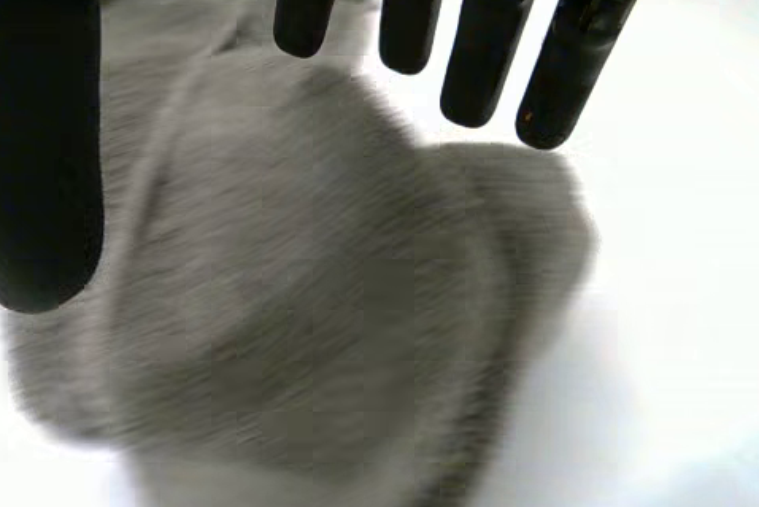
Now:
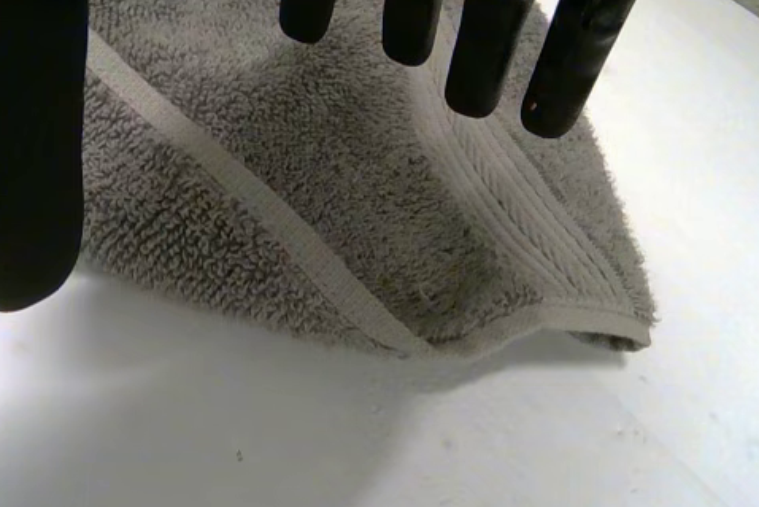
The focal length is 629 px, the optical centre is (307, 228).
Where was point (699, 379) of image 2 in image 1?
out of view
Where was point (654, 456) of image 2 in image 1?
out of view
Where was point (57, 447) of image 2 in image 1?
out of view
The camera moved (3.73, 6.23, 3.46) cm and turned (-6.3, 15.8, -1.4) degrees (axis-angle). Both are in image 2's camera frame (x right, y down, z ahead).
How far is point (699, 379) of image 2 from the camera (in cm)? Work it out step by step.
Same point in image 1: out of view, so can't triangulate
Depth ≈ 19.8 cm
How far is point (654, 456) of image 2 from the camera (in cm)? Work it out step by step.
Same point in image 1: out of view, so can't triangulate
Depth ≈ 17.1 cm
